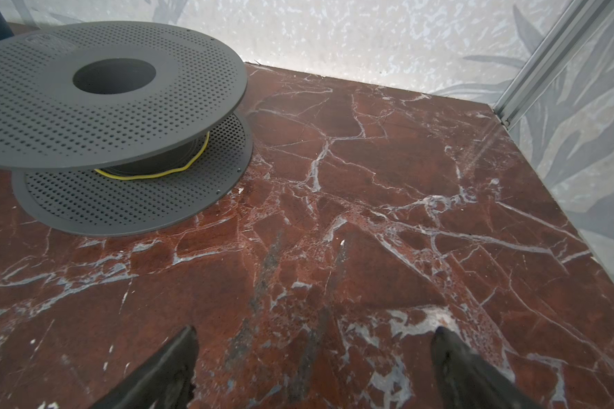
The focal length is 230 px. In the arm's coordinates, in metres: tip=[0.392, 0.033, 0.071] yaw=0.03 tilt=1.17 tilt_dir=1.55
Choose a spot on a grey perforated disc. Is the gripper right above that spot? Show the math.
Grey perforated disc: pixel (82, 202)
Where the gripper would land: (297, 363)
Error right in the picture ≈ -0.175 m
Error up in the picture ≈ 0.100 m
Picture right, in the arm's axes = (cos(yaw), sin(yaw)) = (cos(0.03), sin(0.03)) = (1.000, 0.030)
Picture up, in the arm's axes = (-sin(yaw), cos(yaw)) = (-0.030, 1.000)
Move = error right · picture right + error up · picture up = -0.175 · (1.000, 0.030) + 0.100 · (-0.030, 1.000) = (-0.178, 0.095) m
Goal = tip + move = (0.392, 0.033) + (-0.178, 0.095) = (0.214, 0.128) m
Length of the move = √((-0.178)² + 0.095²) = 0.202 m
Lined up (within 0.02 m)? 0.202 ≥ 0.02, so no
